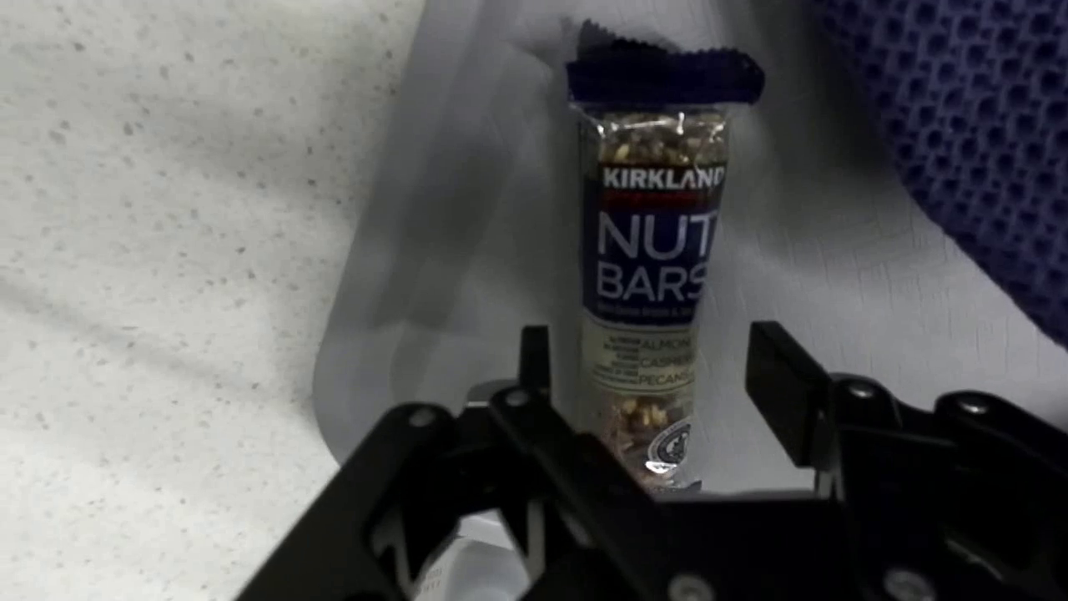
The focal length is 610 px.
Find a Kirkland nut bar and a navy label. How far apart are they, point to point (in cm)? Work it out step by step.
Kirkland nut bar: pixel (651, 94), depth ≈ 14.1 cm
Navy label: pixel (651, 205), depth ≈ 15.2 cm
Difference in the image plane ≈ 2.4 cm
Depth difference = 15.2 - 14.1 = 1.1 cm
Total distance = √(difference in the image plane² + depth difference²) = √(2.4² + 1.1²) = 2.6 cm
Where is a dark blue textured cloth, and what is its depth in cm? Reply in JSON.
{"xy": [958, 61], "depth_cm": 11.3}
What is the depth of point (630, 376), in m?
0.177
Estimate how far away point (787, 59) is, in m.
0.153
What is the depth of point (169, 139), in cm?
16.4
